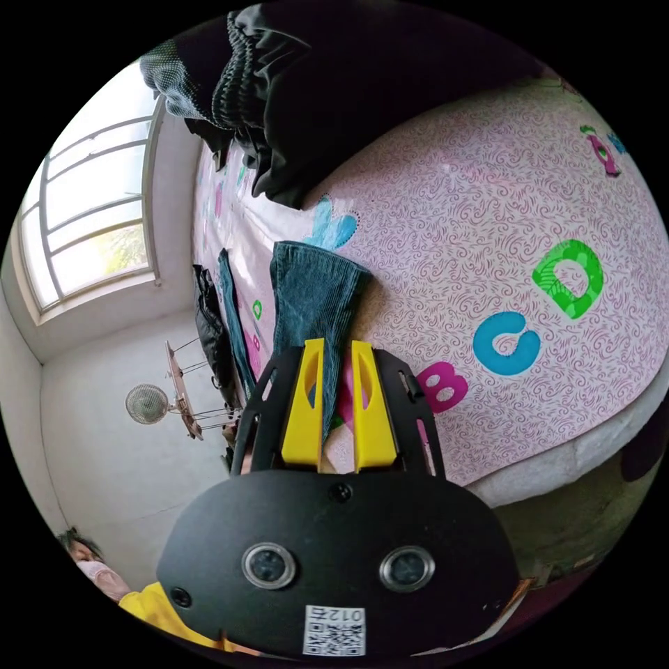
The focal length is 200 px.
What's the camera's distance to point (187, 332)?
approx. 2.162m

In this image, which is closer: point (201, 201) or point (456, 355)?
point (456, 355)

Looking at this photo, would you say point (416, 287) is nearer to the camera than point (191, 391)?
yes

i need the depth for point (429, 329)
approx. 0.156m

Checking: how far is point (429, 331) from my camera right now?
approx. 0.156m

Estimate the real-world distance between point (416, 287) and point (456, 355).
approx. 0.066m

